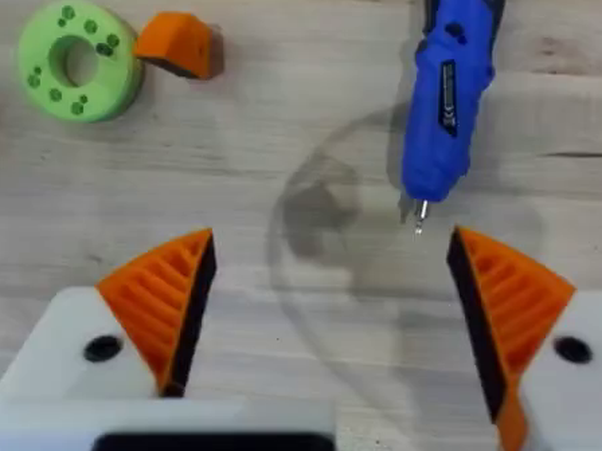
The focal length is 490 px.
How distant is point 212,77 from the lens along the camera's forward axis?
1.250 feet

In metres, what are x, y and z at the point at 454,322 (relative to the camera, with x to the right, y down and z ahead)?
(0.123, 0.078, 0.387)

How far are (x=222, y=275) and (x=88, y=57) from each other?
7.85 inches

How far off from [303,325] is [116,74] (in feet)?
0.787

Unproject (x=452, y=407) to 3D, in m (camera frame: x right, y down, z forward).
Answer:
(0.124, 0.149, 0.398)

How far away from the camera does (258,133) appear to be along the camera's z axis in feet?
1.258

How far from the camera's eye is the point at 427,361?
15.54 inches

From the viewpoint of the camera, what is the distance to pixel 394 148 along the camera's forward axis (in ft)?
1.224

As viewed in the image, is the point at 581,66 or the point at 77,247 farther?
the point at 77,247

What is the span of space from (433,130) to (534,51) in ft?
0.355

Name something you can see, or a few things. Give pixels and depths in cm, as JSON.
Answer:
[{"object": "blue screwdriver", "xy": [448, 91], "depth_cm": 32.2}]

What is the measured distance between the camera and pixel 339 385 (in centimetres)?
40.6

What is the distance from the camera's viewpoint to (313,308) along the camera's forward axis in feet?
1.308

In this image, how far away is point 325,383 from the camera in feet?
1.336

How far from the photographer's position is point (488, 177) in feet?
1.209

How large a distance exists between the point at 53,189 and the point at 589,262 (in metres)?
0.429

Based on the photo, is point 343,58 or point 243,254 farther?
point 243,254

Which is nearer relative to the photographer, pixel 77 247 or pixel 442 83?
pixel 442 83
